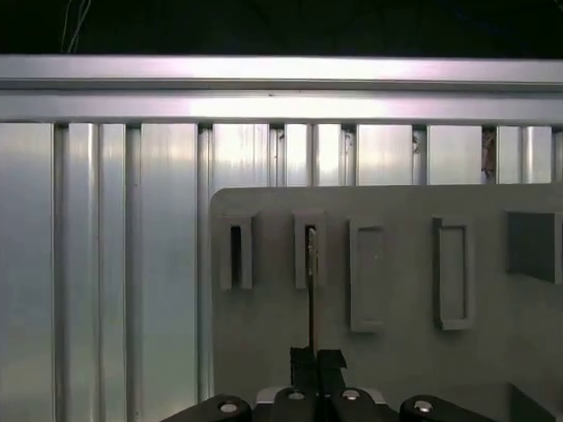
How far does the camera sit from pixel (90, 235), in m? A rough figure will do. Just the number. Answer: 0.23
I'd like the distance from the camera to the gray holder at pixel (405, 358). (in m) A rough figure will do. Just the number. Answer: 0.22
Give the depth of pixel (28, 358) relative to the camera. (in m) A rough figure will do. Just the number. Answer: 0.23
